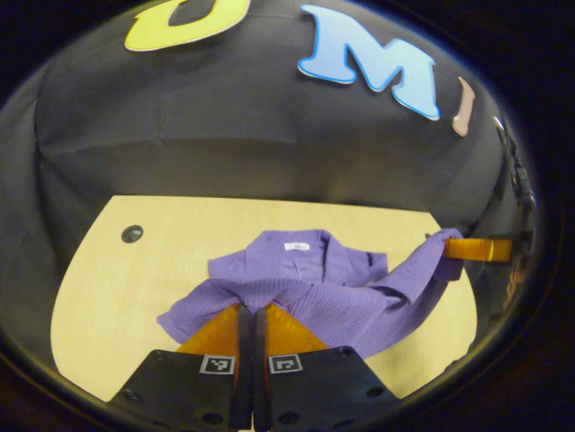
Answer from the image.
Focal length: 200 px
How much distance separates the camera from the surface at (x=132, y=144)?
A: 24.8 in
B: 13.2 in
B
Estimate depth: the surface at (x=176, y=281).
A: 38.2 in
B: 21.2 in
C: 11.8 in
C
Estimate the camera's range to the surface at (x=309, y=86).
A: 18.9 in
B: 12.5 in
C: 28.6 in
B
Does the surface at (x=389, y=263) appear deeper in the image than the surface at (x=406, y=194)?
A: No
B: Yes
A
Report the depth value at the surface at (x=261, y=135).
A: 15.3 in
B: 3.5 in
C: 32.1 in
D: 7.3 in
A
Tell me how far into the scene the surface at (x=249, y=123) sits, measured from the camera.
A: 14.4 in
B: 22.4 in
A
